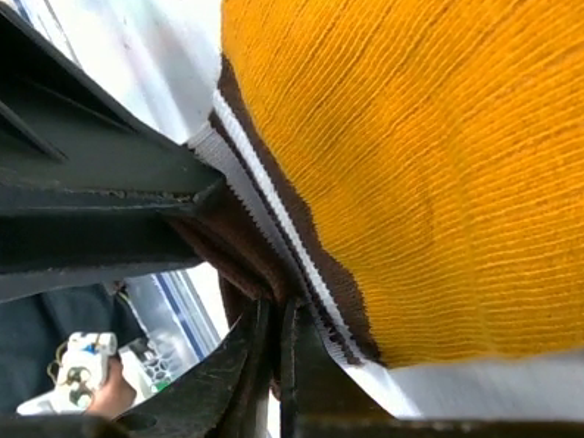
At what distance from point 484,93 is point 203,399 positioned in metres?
0.057

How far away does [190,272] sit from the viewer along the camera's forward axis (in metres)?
0.313

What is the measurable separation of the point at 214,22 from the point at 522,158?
91mm

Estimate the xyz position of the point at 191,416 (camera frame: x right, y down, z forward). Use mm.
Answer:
(-13, 26, 76)

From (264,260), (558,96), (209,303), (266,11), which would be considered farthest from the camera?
(209,303)

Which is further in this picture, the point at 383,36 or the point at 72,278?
the point at 72,278

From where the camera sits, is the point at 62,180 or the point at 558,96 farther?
the point at 62,180

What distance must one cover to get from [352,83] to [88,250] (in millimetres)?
85

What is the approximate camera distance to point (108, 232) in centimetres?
15.1

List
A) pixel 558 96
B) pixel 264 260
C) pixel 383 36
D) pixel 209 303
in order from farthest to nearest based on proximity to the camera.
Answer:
pixel 209 303, pixel 264 260, pixel 383 36, pixel 558 96

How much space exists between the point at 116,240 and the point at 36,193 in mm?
30

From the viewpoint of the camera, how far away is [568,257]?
7.1 cm

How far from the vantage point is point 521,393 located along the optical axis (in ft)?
0.314

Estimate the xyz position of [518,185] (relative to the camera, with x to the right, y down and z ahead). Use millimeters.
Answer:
(29, -4, 74)

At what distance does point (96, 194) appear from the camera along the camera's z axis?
0.127 metres

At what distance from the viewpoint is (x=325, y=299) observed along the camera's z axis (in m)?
0.129

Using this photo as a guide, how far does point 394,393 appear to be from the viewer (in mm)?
144

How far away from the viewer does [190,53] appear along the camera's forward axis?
16.3 centimetres

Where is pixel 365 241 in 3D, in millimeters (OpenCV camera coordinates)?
(14, 4, 111)

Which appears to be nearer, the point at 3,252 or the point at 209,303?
the point at 3,252

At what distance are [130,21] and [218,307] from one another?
14.5 centimetres

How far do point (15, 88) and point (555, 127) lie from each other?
0.131 m

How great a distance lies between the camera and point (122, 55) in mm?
231
